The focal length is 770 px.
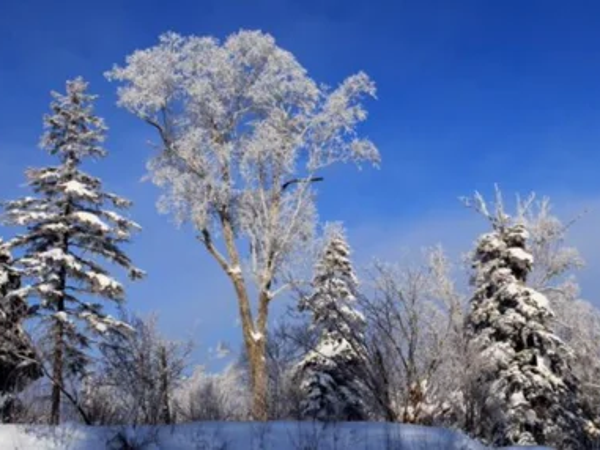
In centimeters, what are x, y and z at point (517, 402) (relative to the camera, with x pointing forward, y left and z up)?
(2176, -598, -488)

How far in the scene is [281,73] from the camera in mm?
18879

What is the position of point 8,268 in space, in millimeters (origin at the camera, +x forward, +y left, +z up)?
(23240, 8910, -1323)

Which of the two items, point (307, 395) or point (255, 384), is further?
point (307, 395)

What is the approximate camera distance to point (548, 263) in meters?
25.2

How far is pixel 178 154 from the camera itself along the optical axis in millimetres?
18735

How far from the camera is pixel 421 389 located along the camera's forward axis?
414 inches

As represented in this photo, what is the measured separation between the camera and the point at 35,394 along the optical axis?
43.4 feet

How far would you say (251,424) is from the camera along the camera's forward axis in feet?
24.1

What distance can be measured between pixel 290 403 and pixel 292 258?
3895 millimetres

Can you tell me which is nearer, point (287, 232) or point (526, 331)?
point (287, 232)

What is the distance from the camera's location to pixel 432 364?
1091 cm

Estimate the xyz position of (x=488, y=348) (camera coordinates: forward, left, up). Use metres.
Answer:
(22.17, -5.31, -3.48)

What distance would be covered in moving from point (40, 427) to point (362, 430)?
9.58ft

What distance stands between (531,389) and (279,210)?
9319mm

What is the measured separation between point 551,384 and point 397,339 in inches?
512

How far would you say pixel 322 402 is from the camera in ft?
85.5

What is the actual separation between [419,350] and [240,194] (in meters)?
8.64

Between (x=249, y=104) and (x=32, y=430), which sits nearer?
(x=32, y=430)

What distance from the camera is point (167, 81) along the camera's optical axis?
1866 cm

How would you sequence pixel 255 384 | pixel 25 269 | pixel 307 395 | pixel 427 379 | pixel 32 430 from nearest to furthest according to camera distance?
pixel 32 430 → pixel 427 379 → pixel 255 384 → pixel 25 269 → pixel 307 395

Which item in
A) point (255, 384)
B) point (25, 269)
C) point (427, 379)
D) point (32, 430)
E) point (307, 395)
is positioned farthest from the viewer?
point (307, 395)

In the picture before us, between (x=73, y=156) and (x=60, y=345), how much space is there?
662 cm
